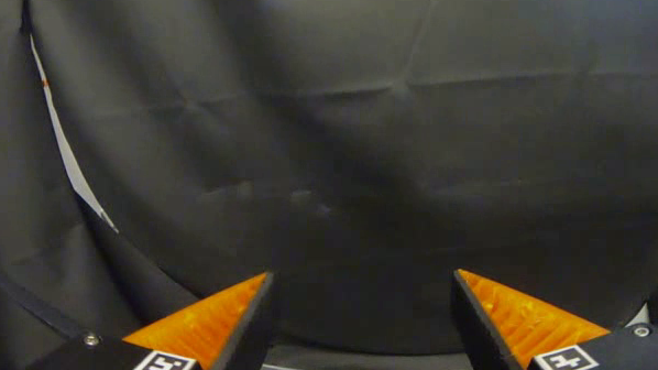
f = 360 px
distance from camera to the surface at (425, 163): 21.1in
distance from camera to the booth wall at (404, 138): 20.7in
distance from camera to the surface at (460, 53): 18.0in
